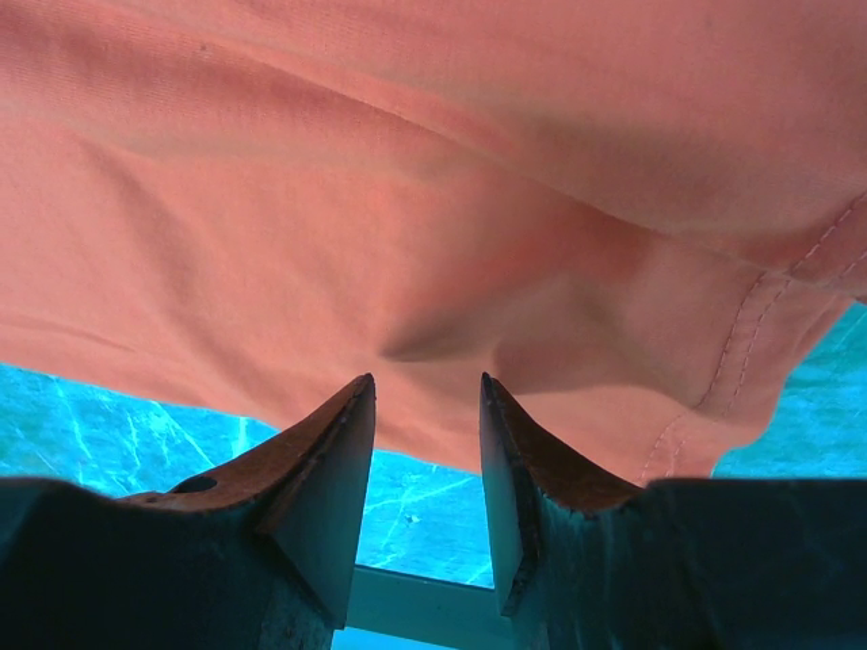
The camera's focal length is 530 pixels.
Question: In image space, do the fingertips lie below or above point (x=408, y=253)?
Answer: below

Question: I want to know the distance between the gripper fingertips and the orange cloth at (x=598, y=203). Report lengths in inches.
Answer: 3 in

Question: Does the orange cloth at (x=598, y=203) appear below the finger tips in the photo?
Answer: no

